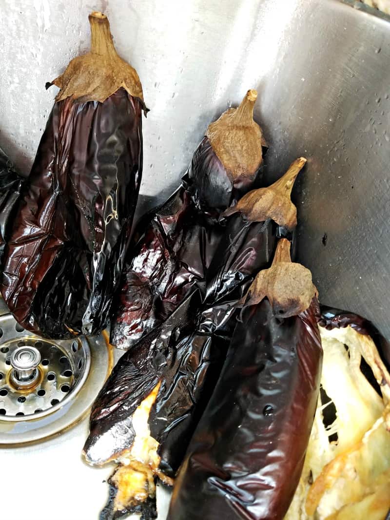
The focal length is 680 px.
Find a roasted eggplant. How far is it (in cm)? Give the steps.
Position in the image: (187, 225)
Edges: (117, 346), (256, 94)
Apparent size = sqrt((256 - 117)^2 + (346 - 94)^2) = 288 px
Real size ≈ 21.4 cm
Depth = focal length * real size / apparent size = 680 * 21.4 / 288 = 50.5 cm
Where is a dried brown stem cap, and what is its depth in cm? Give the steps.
Position in the image: (98, 69)
Edges: (84, 101), (107, 18)
Apparent size = sqrt((107 - 84)^2 + (101 - 18)^2) = 86 px
Real size ≈ 5.8 cm
Depth = focal length * real size / apparent size = 680 * 5.8 / 86 = 45.9 cm
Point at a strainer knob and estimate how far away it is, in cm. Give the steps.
Position in the image: (25, 365)
Edges: (22, 385), (28, 346)
Apparent size = sqrt((28 - 22)^2 + (385 - 346)^2) = 39 px
Real size ≈ 2.7 cm
Depth = focal length * real size / apparent size = 680 * 2.7 / 39 = 47.1 cm
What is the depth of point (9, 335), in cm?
49.2
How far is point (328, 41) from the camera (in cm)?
46.7
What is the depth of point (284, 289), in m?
0.419
